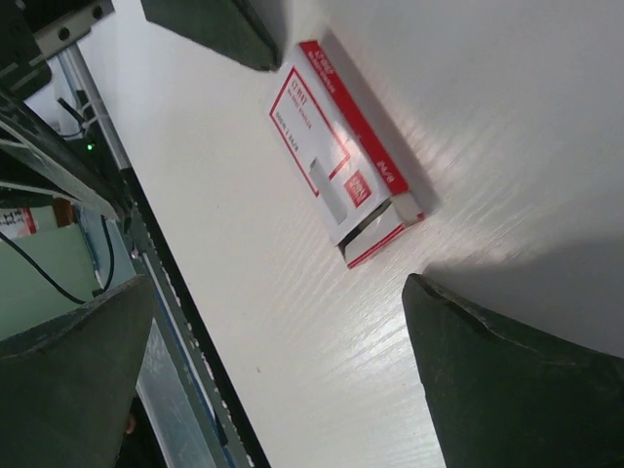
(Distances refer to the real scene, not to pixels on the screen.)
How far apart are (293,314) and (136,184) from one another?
308 mm

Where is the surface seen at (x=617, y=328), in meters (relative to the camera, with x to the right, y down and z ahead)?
(0.073, 0.022, 0.104)

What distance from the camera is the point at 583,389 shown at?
0.214 ft

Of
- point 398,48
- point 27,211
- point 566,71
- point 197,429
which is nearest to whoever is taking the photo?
point 566,71

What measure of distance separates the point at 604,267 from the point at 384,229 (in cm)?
6.1

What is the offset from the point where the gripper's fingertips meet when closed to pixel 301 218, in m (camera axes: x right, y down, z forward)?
(0.007, -0.024, 0.052)

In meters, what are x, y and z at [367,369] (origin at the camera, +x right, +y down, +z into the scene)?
(0.024, 0.061, 0.190)

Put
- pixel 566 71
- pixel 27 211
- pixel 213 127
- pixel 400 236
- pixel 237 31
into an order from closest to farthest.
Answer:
pixel 566 71 → pixel 400 236 → pixel 237 31 → pixel 213 127 → pixel 27 211

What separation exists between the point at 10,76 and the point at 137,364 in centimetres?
12.4

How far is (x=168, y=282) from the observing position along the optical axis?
1.398 feet

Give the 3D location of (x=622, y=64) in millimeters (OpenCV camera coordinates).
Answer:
(64, -35, 90)

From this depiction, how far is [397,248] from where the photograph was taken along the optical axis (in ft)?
0.509

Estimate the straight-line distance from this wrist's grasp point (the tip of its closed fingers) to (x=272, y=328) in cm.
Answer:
11.8

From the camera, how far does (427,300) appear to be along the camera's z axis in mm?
130

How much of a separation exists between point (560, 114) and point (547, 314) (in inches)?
2.06

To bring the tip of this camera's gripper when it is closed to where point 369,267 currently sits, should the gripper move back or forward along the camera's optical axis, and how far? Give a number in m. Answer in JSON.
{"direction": "forward", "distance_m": 0.022}

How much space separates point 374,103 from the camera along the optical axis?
0.146 metres

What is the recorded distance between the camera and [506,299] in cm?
12.5

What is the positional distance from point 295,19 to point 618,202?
0.128 m

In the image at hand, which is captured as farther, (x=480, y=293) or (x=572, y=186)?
(x=480, y=293)

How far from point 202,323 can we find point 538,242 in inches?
13.15

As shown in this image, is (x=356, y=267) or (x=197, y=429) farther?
(x=197, y=429)

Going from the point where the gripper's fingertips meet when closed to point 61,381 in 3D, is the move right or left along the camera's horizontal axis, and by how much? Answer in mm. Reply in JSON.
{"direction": "left", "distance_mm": 40}

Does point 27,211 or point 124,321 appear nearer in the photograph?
point 124,321

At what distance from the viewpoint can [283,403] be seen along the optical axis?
276 mm

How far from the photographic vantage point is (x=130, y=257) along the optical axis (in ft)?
1.754

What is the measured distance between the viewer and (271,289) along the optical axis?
0.246 m
